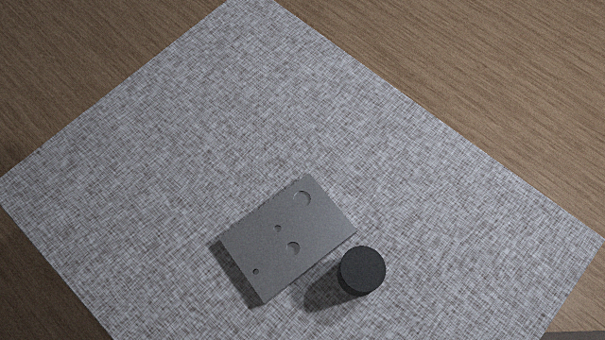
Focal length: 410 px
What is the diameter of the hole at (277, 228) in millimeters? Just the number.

10

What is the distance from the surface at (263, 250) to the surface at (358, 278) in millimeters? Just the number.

135

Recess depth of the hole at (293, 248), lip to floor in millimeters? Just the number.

8

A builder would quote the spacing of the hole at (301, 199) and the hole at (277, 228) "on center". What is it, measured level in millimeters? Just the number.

54

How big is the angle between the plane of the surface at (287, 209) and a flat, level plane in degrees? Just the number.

0

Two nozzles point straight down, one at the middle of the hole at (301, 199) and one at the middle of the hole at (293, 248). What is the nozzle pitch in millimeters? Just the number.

71

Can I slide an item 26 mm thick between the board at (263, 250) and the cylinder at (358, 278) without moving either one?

nope

